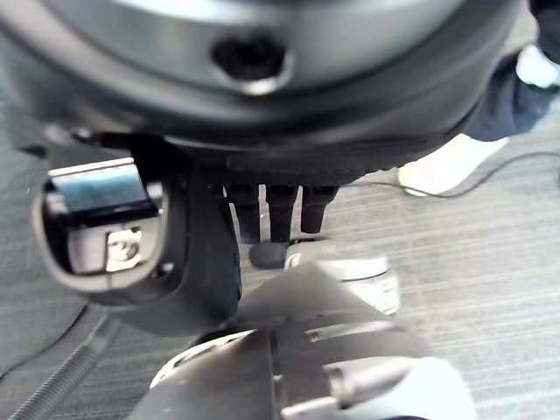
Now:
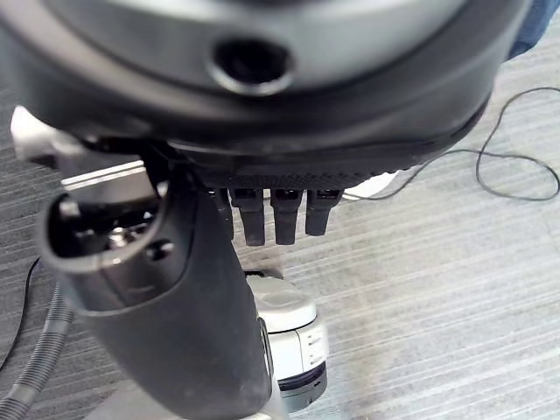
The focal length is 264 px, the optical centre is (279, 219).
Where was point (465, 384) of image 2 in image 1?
[526, 399]
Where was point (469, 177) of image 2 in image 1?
[549, 182]
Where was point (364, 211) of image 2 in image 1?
[430, 208]
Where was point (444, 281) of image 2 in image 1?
[513, 289]
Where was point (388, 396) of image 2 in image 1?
hidden
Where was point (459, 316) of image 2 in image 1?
[528, 327]
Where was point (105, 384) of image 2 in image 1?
[162, 348]
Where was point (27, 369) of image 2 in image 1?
[100, 324]
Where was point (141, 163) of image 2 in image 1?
moved
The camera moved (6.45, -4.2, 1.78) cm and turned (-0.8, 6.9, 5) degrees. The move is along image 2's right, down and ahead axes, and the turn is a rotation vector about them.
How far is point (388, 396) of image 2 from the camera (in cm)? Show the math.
Match in image 1: hidden, so can't triangulate
Estimated depth ~ 59.0 cm
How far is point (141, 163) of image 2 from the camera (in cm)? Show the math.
Match in image 1: it moved, so can't triangulate
Estimated depth ~ 5.8 cm
